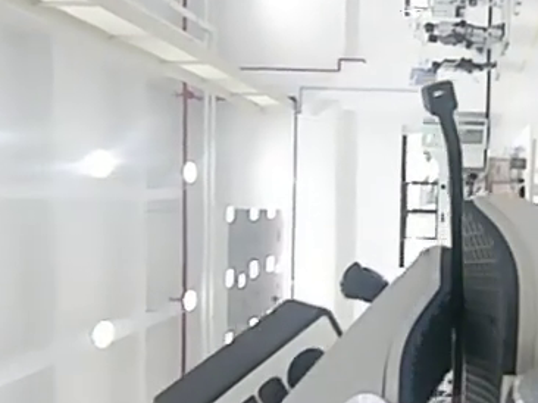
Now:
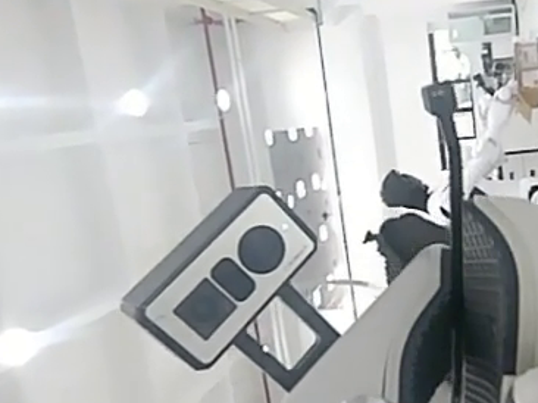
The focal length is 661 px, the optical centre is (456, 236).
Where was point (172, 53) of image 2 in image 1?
[146, 121]
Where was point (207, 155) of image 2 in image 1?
[164, 224]
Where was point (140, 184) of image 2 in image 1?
[88, 245]
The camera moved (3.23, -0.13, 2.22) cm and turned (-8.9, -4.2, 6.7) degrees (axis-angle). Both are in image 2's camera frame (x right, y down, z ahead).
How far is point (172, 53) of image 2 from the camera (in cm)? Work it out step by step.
Same point in image 1: (146, 121)
Lens distortion: small
Corrected for the turn = (146, 121) rotated by (8.9, 4.2, -6.7) degrees = (176, 52)
Parallax in x = 176 − 172 = 4 px, too small to triangulate
Estimated depth ≈ 668.6 cm
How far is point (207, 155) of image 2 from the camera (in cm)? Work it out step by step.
Same point in image 1: (164, 224)
Lens distortion: small
Corrected for the turn = (164, 224) rotated by (8.9, 4.2, -6.7) degrees = (212, 153)
Parallax in x = 212 − 207 = 5 px, too small to triangulate
Estimated depth ≈ 704.9 cm
